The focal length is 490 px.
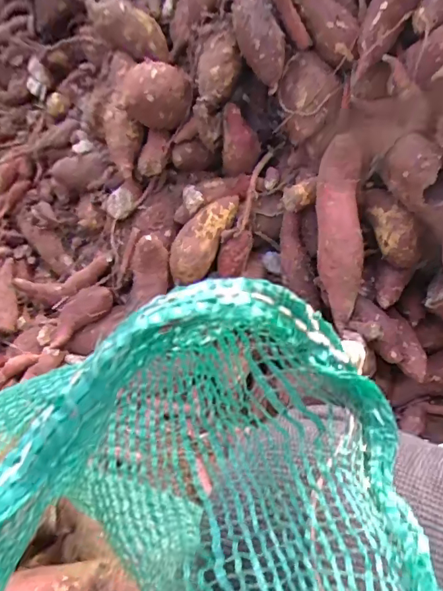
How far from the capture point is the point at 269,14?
56.7 centimetres

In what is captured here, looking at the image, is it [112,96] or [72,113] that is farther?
[72,113]

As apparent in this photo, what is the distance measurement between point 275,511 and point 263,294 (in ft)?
0.231

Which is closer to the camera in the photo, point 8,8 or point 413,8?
point 413,8

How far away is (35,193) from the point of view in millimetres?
762

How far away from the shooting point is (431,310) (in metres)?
0.595

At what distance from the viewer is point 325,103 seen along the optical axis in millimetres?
580

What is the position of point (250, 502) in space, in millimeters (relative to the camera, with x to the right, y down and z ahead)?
(10, 68, 154)

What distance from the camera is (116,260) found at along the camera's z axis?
25.62 inches

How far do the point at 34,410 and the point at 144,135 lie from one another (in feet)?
1.682

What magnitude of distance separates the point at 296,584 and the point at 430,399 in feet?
1.909

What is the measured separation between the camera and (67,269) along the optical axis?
0.718 metres

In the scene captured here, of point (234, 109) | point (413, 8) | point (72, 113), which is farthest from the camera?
point (72, 113)

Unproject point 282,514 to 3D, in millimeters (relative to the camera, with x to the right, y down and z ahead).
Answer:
(19, 67, 142)

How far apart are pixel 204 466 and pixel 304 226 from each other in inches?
18.69

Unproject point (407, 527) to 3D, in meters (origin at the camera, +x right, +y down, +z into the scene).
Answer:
(0.048, 0.061, 0.121)

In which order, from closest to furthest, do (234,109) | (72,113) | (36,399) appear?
(36,399) → (234,109) → (72,113)

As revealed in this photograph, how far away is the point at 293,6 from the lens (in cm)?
57.5

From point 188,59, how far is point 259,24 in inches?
4.70

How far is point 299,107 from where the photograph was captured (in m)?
0.599

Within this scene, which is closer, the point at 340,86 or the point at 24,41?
the point at 340,86

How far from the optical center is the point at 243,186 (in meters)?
0.647

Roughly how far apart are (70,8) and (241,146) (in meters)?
0.487
